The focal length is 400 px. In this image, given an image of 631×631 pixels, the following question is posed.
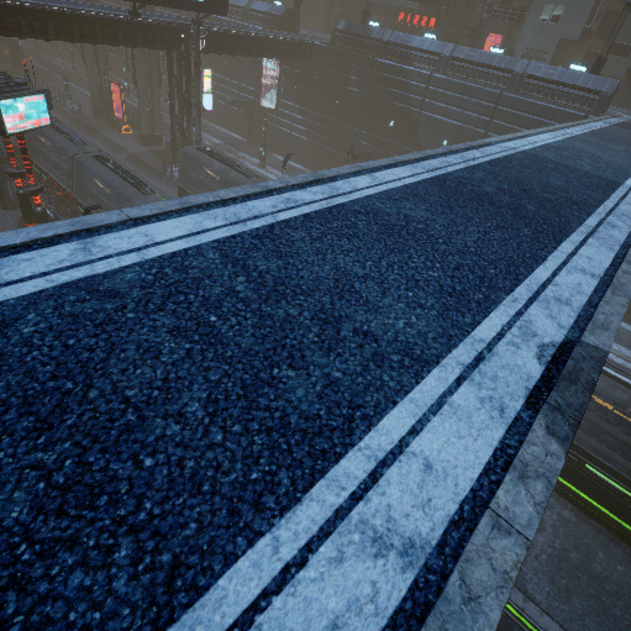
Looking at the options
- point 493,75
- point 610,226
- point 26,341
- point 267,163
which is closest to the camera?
point 26,341

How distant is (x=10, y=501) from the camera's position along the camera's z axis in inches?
84.9

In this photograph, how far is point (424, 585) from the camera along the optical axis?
216cm

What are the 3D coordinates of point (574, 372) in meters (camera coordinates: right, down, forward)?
(2.42, 0.52, 3.64)

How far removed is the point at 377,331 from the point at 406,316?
1.46ft

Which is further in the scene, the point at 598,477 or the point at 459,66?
the point at 459,66

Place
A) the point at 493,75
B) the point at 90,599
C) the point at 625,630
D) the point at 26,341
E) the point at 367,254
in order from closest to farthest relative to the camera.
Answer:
the point at 90,599 → the point at 26,341 → the point at 367,254 → the point at 625,630 → the point at 493,75

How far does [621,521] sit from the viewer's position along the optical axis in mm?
16968

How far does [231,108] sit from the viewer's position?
156 ft

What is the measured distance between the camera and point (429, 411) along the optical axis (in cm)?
304

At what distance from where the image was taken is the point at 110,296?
138 inches

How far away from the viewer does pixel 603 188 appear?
9312 millimetres

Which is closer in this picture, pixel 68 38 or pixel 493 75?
pixel 68 38

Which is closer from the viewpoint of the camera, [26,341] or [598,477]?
[26,341]

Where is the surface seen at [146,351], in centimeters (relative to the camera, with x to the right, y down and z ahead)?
(-129, 26, 308)

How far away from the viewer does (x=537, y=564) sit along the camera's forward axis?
15371mm

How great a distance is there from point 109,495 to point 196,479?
454 millimetres

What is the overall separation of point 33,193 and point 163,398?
864 inches

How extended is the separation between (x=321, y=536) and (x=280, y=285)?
93.2 inches

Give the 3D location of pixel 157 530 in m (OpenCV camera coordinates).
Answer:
(-0.82, 1.11, 2.15)

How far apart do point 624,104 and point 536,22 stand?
1093 centimetres

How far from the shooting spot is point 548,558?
1560 cm

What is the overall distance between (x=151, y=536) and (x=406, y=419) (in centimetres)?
177
